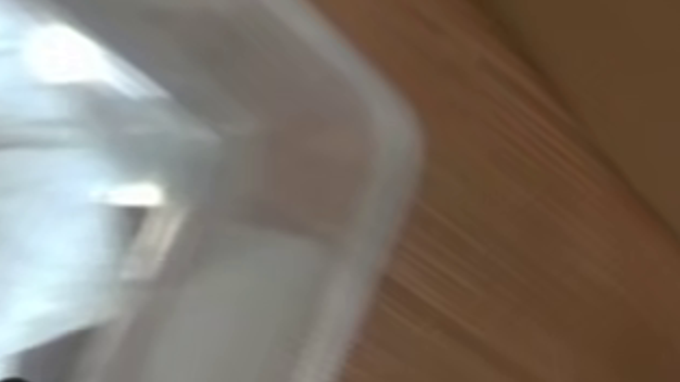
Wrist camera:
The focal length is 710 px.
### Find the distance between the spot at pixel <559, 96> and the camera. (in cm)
43 cm

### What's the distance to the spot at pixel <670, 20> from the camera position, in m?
0.33 m

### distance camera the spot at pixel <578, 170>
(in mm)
490 mm

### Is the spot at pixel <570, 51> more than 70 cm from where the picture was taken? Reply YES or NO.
NO

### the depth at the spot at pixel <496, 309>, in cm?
43 cm

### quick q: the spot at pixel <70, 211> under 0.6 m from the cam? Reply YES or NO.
YES

